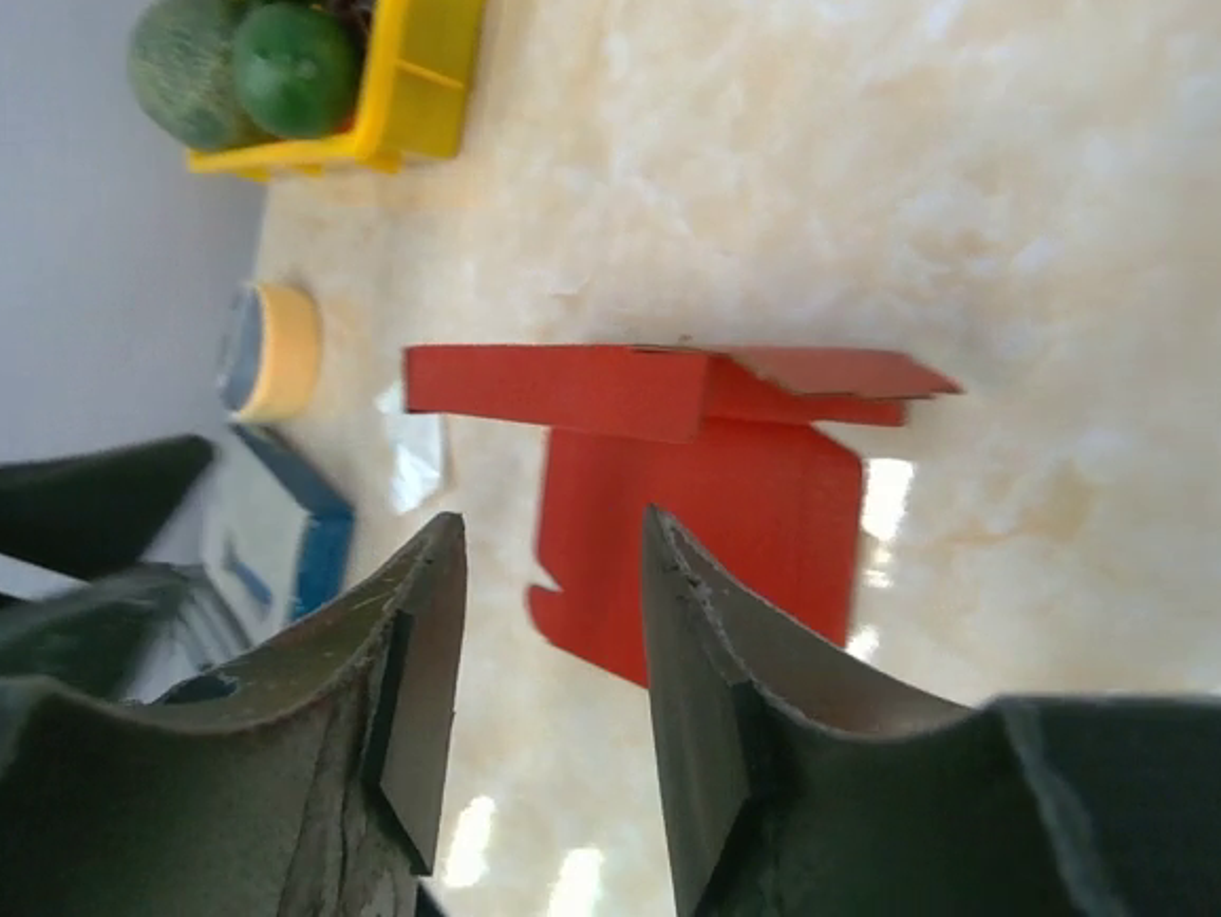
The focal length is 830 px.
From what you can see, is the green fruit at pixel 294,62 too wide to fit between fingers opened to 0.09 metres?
No.

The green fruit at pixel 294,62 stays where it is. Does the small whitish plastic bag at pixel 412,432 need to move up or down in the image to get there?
up

